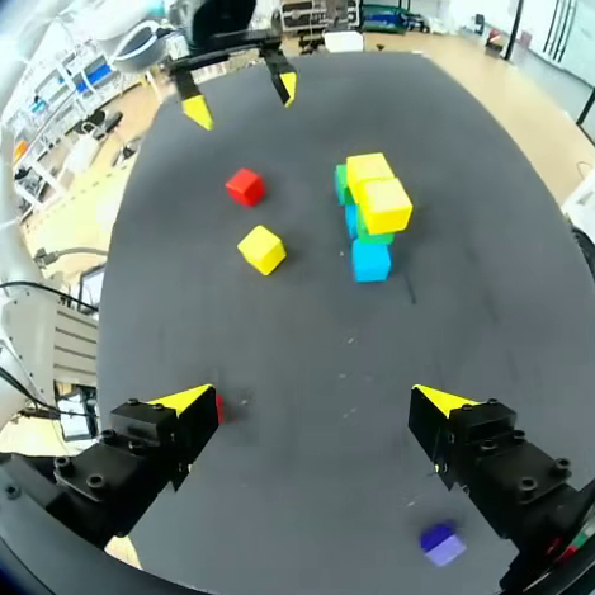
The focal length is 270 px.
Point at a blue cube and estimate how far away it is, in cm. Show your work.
Pixel: (369, 259)
Edge pixels: (352, 261), (390, 261)
Apparent size = 390 - 352 = 38 px
True size ≈ 3.4 cm
Distance from the camera = focal length * true size / apparent size = 270 * 3.4 / 38 = 24.2 cm
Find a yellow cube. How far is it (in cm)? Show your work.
Pixel: (261, 246)
Edge pixels: (249, 263), (276, 236)
Apparent size = sqrt((276 - 249)^2 + (263 - 236)^2) = 38 px
True size ≈ 3.5 cm
Distance from the camera = focal length * true size / apparent size = 270 * 3.5 / 38 = 24.9 cm
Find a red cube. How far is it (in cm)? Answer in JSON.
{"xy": [245, 187], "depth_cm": 27.2}
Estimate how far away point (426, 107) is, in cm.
35.0
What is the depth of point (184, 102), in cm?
18.5
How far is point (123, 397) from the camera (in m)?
0.23
